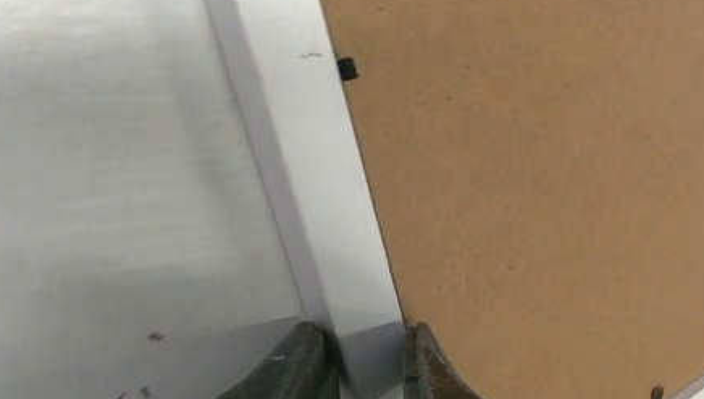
**Question:** Taking 5.4 cm as the threshold, is pixel <192, 180> beyond it from the camera? Yes or no?
**Answer:** yes

**Question:** From where this photo was taken, how far away is pixel <104, 252>? I need it in centimetres.
**Answer:** Pixel <104, 252> sits 12.8 cm from the camera.

**Question:** How far does pixel <254, 331> lie from the point of view of this shot? I need it in centimetres.
**Answer:** The camera is separated from pixel <254, 331> by 14.5 cm.

**Question:** Next: pixel <564, 201> or pixel <68, 220>, which is closer to the camera?
**Answer:** In this photo, of pixel <564, 201> and pixel <68, 220>, the one closer to the camera is pixel <68, 220>.

**Question:** Judging from the image, how far is pixel <68, 220> from pixel <254, 331>? I need it in centimetres.
**Answer:** In the real scene, pixel <68, 220> and pixel <254, 331> are separated by 4.3 cm, point to point.

**Question:** From the camera, how far is pixel <163, 16>? I need it in centimetres.
**Answer:** Measured from the camera, pixel <163, 16> is 12.6 cm away.

**Question:** please estimate depth for pixel <121, 130>
I need it in centimetres.
**Answer:** In this image, the depth of pixel <121, 130> is roughly 12.6 cm.

